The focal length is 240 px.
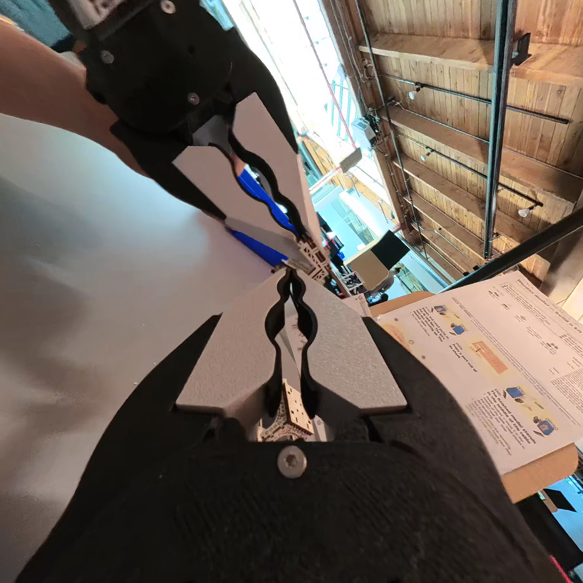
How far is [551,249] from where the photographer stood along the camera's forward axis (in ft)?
11.970

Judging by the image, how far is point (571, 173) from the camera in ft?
9.195

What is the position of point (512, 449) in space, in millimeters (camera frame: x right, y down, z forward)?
(317, 227, 351)

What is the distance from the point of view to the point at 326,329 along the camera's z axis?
0.290ft

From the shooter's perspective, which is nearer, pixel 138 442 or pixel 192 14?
pixel 138 442

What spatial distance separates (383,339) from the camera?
8.5 cm

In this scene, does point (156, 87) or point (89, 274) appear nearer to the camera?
point (156, 87)

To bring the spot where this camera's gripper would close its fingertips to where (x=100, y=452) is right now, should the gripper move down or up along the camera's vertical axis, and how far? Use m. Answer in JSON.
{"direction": "down", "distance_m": 0.050}

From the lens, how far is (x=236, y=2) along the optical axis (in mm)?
4275

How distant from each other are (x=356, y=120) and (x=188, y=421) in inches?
244.46

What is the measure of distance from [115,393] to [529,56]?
3.907 meters

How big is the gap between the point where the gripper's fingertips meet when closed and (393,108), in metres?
6.390

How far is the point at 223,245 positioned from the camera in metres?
0.497

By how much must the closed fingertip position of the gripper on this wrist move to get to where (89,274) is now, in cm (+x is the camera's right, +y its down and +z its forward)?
(-17.1, 0.0, 5.4)

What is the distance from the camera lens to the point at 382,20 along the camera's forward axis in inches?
149.07

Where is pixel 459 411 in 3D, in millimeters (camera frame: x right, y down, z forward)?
(43, 31, 63)

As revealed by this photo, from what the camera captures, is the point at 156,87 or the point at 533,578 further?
the point at 156,87

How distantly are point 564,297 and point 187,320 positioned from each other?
15.764 ft

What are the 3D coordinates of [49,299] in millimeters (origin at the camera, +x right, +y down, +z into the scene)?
(-169, 6, 170)

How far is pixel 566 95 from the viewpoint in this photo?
2.382 meters

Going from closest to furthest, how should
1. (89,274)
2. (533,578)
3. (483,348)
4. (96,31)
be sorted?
(533,578)
(96,31)
(89,274)
(483,348)

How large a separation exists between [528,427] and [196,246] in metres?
0.580

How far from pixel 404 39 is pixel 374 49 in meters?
0.542

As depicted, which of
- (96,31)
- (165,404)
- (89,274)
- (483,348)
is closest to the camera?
(165,404)

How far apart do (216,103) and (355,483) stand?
0.588ft

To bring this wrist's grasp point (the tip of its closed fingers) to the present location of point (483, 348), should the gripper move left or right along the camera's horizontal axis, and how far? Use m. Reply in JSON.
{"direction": "right", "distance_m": 0.351}

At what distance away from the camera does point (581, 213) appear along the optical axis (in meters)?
0.736
